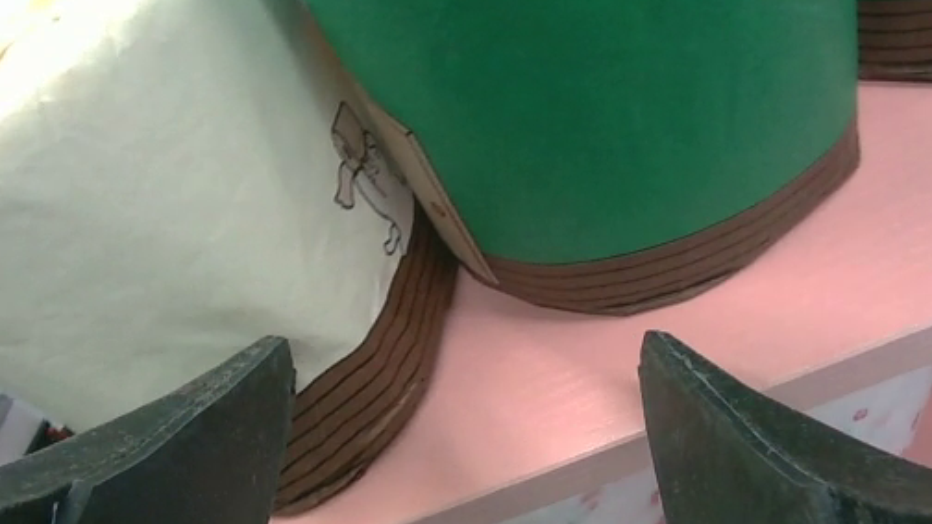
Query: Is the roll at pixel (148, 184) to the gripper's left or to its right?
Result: left
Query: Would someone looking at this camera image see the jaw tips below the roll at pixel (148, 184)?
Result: yes
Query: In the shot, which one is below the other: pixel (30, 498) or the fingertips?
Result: pixel (30, 498)
